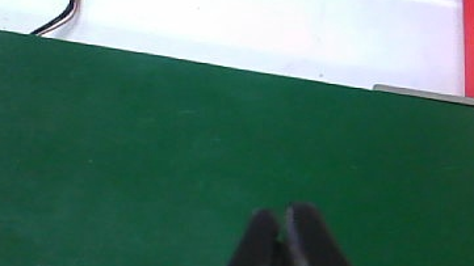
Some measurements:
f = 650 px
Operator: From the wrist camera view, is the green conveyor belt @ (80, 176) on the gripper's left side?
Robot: Yes.
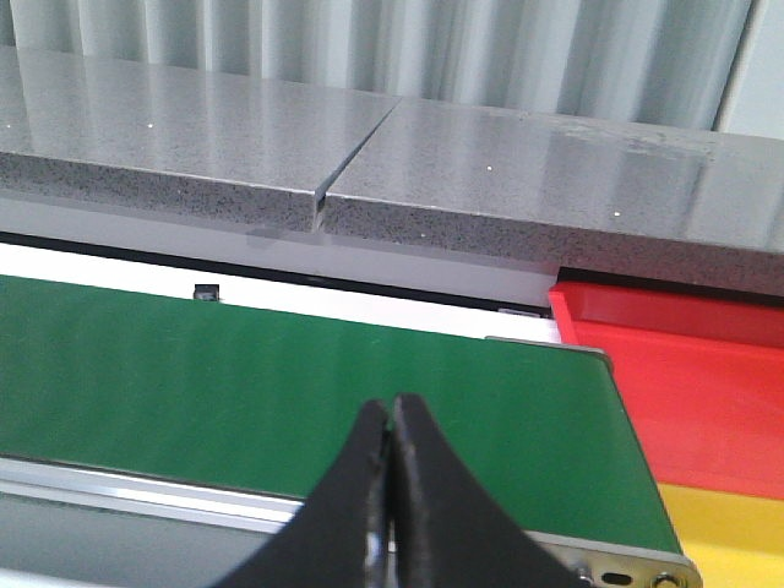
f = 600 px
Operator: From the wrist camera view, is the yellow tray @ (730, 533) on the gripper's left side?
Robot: No.
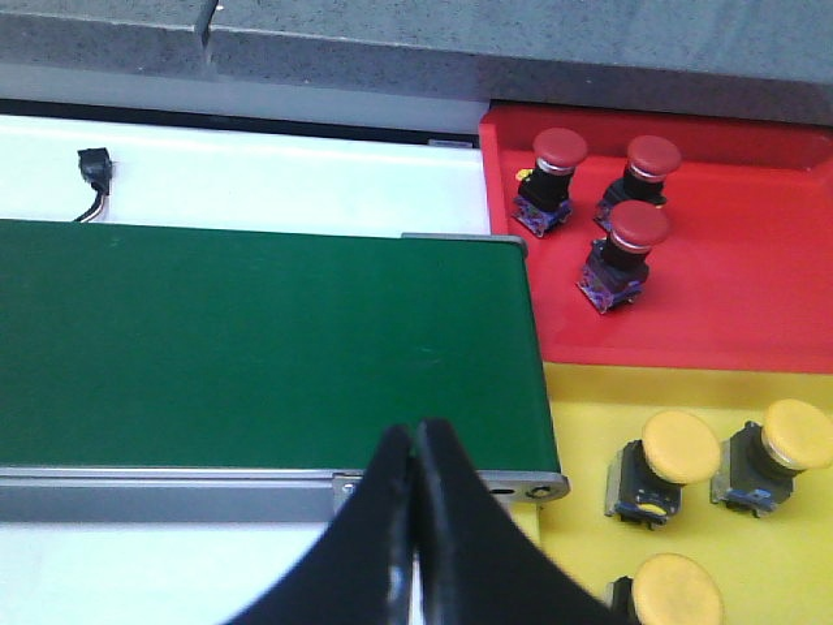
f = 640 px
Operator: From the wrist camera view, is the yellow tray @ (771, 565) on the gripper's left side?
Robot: No.
